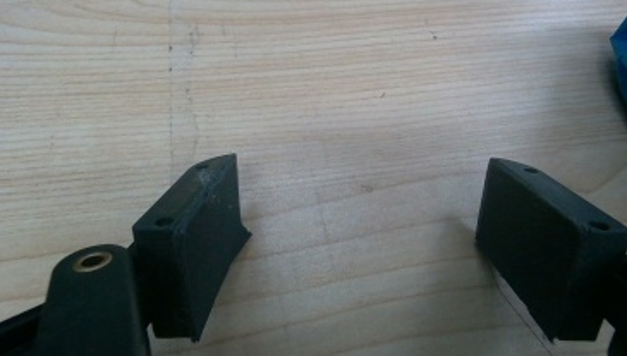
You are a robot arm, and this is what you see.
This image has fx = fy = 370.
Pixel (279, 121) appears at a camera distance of 12.2 centimetres.
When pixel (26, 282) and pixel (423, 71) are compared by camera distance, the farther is pixel (423, 71).
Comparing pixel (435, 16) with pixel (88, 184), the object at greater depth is pixel (435, 16).
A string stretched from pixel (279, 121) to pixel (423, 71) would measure 5.5 centimetres.
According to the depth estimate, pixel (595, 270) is 6.3 centimetres from the camera.
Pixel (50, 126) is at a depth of 12.2 centimetres.
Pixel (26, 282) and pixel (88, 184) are 3.0 centimetres apart.
